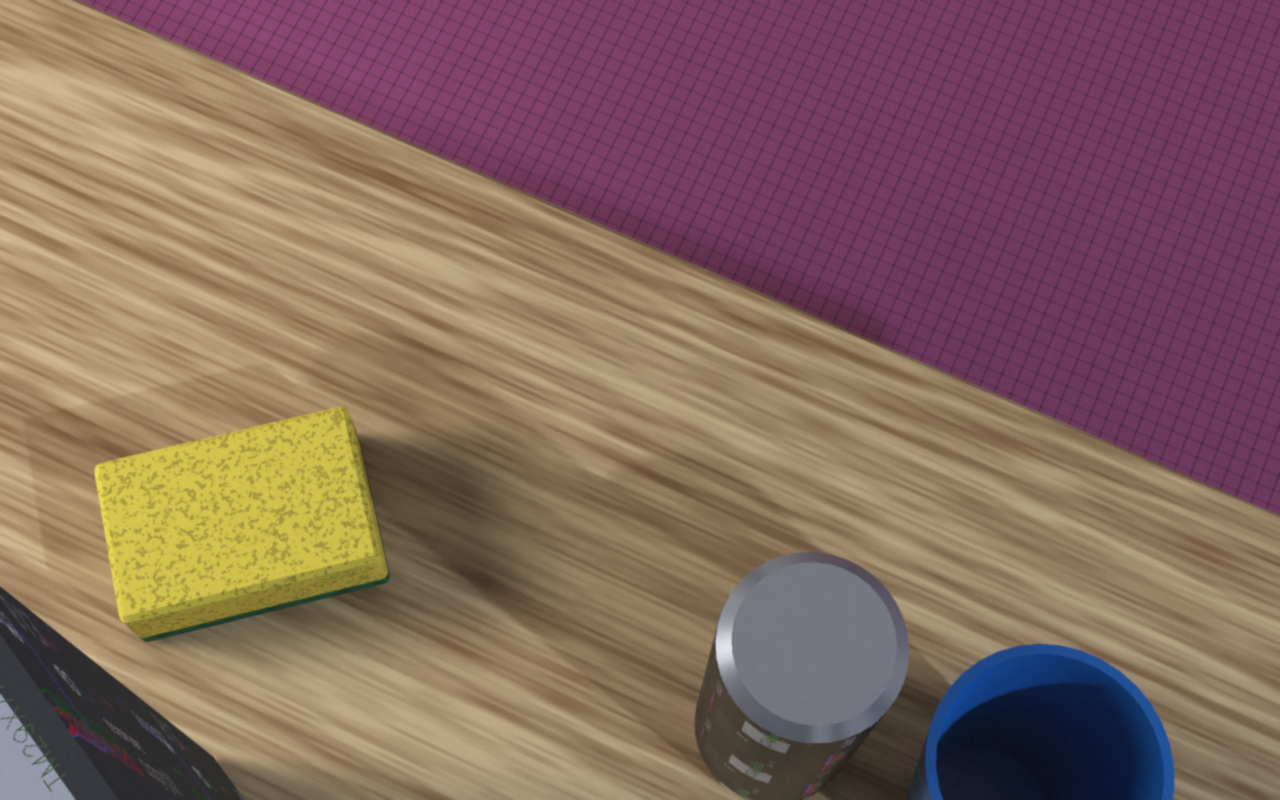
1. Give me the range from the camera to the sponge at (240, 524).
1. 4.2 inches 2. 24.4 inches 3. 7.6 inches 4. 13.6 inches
2
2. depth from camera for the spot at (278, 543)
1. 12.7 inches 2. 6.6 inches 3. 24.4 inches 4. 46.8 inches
3
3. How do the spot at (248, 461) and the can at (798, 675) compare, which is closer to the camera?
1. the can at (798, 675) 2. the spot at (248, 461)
1
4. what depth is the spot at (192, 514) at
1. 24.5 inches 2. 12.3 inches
1
